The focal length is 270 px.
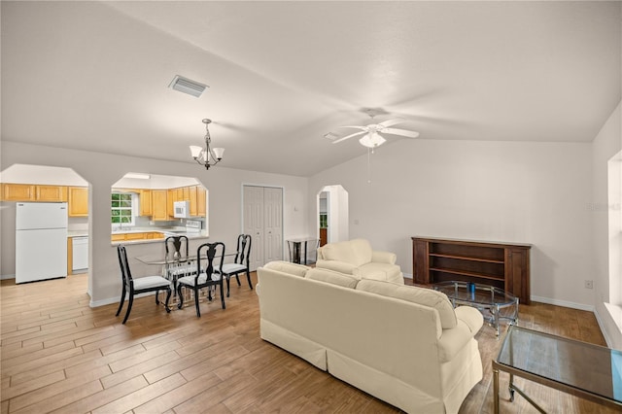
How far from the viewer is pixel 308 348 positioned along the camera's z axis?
8.28ft

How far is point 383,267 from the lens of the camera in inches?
178

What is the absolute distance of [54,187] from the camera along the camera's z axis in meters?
5.96

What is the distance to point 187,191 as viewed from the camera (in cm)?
622

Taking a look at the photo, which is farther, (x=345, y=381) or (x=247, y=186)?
(x=247, y=186)

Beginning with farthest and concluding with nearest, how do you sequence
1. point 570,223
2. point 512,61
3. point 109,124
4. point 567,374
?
point 570,223
point 109,124
point 512,61
point 567,374

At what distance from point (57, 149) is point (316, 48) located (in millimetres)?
3944

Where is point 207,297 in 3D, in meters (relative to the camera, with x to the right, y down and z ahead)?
(-1.68, 1.47, 4.39)

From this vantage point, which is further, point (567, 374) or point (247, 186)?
point (247, 186)

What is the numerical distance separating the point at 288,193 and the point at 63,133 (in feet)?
14.5

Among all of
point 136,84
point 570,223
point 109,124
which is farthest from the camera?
point 570,223

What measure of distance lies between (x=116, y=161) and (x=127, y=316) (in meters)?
2.39

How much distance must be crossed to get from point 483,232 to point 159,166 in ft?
19.1

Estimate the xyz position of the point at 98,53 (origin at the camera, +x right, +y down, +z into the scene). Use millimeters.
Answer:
(-1708, -1231, 2178)

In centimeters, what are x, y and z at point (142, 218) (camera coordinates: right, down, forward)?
(-473, 31, 759)

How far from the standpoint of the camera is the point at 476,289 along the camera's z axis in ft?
13.0

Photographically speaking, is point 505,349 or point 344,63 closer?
point 505,349

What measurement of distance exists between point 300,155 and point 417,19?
13.0ft

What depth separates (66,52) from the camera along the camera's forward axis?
2.13 meters

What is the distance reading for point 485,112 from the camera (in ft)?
10.7

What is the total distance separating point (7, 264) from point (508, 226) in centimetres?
979

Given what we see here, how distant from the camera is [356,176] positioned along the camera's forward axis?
21.2ft

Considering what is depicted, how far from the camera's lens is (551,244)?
13.8ft
